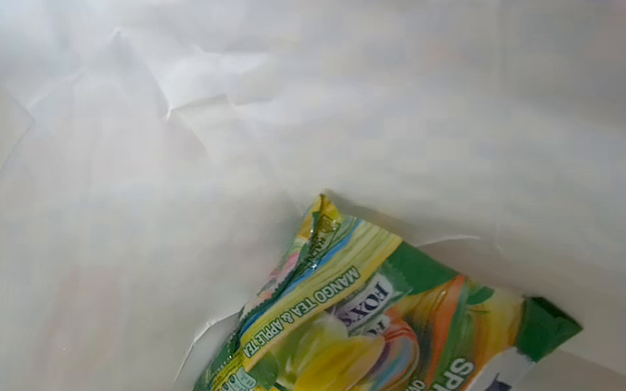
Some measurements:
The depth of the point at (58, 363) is 6 inches.
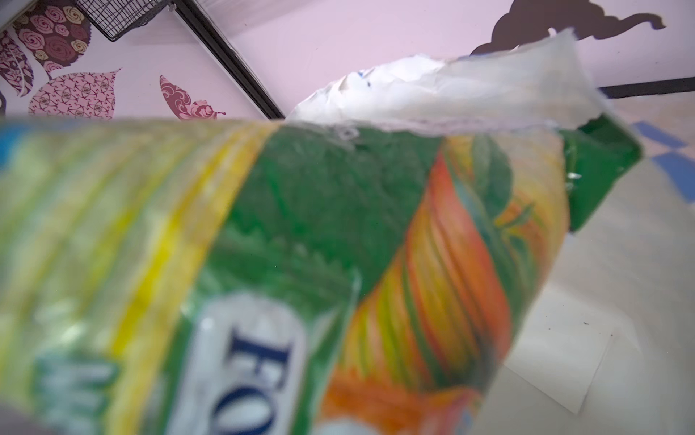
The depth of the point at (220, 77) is 23 inches.
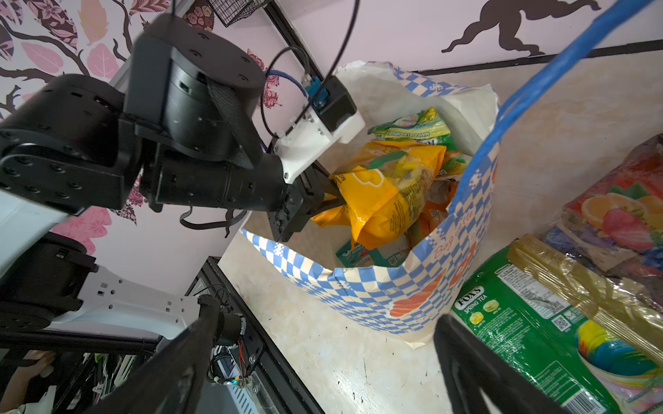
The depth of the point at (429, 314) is 9 inches.
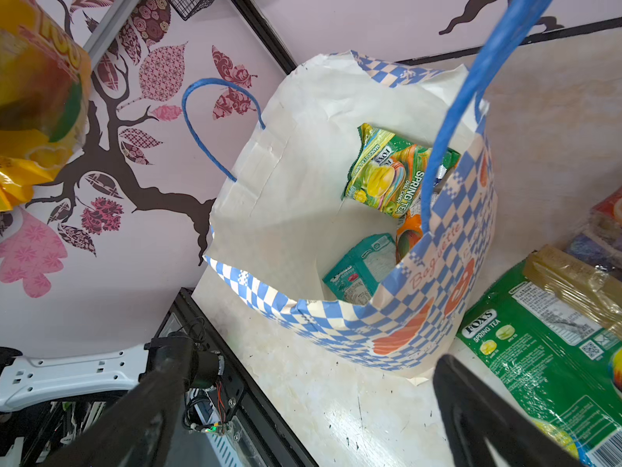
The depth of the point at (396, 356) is 9 inches.
